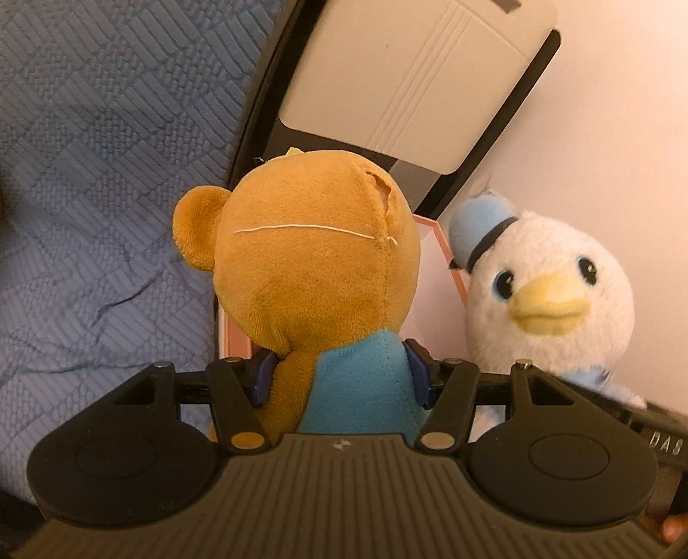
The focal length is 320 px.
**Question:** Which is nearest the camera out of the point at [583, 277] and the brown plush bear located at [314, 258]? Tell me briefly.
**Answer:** Closer: the brown plush bear located at [314, 258]

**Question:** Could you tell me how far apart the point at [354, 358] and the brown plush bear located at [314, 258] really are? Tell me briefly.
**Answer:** About 3.9 cm apart.

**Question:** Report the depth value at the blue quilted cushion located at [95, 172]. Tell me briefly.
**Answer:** I'd say 29.7 cm.

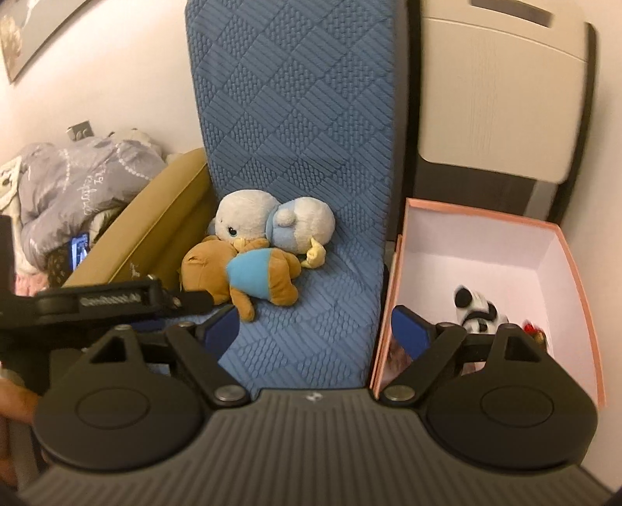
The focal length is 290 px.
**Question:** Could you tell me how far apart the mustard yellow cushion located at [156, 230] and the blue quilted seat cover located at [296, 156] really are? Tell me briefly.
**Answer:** About 28.1 cm apart.

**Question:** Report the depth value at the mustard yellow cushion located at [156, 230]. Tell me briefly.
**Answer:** I'd say 44.4 cm.

